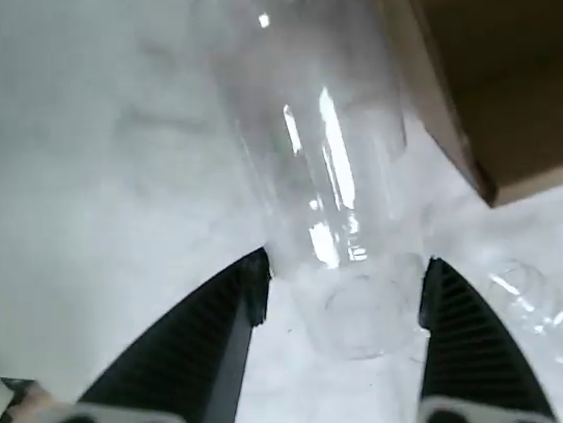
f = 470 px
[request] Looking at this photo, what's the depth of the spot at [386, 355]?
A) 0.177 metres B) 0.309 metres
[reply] A) 0.177 metres
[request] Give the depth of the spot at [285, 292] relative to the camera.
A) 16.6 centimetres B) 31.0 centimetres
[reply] A) 16.6 centimetres
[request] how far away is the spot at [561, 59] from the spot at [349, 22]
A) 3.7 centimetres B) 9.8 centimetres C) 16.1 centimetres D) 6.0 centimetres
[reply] D) 6.0 centimetres
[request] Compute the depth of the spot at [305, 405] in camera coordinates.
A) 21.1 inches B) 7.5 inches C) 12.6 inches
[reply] B) 7.5 inches
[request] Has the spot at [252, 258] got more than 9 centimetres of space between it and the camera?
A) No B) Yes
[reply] B) Yes
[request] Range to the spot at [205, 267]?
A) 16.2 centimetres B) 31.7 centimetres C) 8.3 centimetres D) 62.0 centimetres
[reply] A) 16.2 centimetres
